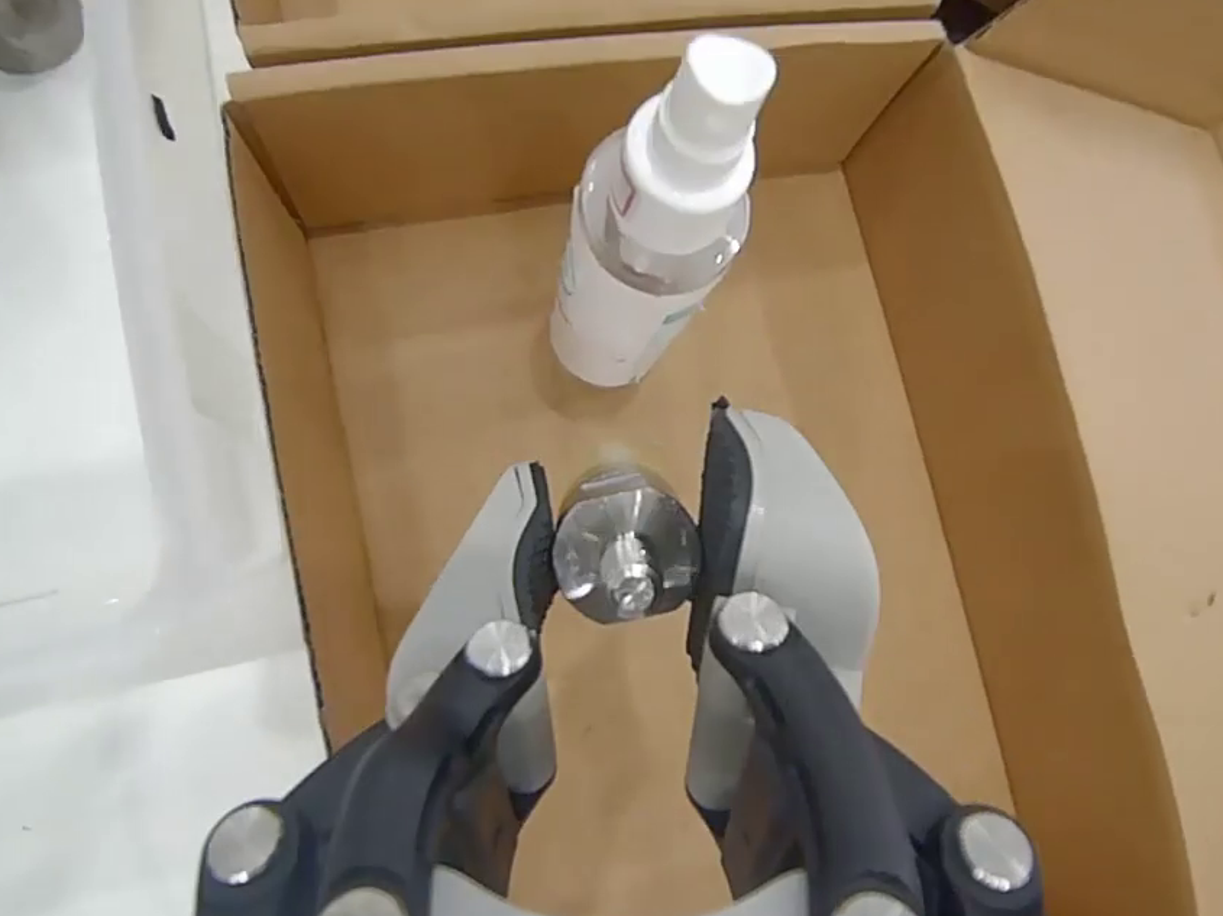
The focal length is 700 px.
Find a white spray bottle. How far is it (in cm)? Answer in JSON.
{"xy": [656, 229], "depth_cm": 14.1}
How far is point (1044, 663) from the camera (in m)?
0.23
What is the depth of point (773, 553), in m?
0.10
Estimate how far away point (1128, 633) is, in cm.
19.7
